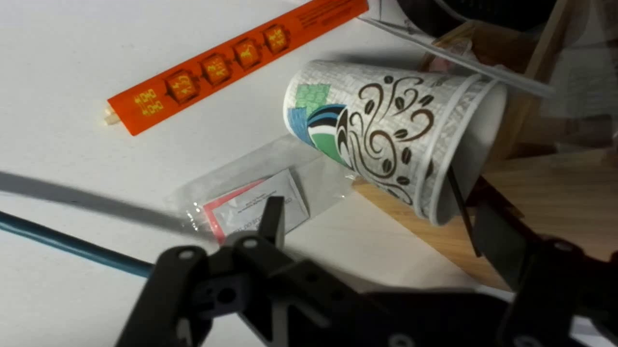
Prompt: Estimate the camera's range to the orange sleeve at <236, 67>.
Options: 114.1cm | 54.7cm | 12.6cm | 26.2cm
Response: 26.2cm

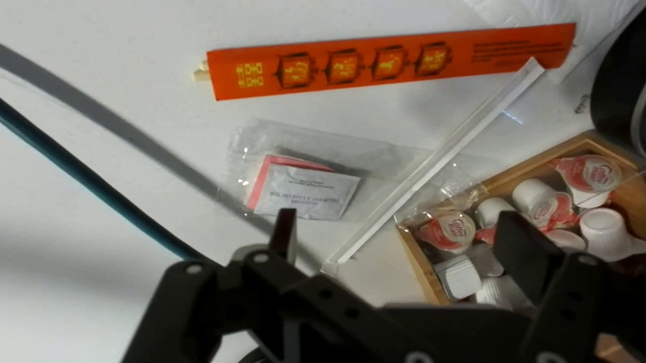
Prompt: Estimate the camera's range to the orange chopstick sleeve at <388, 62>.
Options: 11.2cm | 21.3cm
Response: 21.3cm

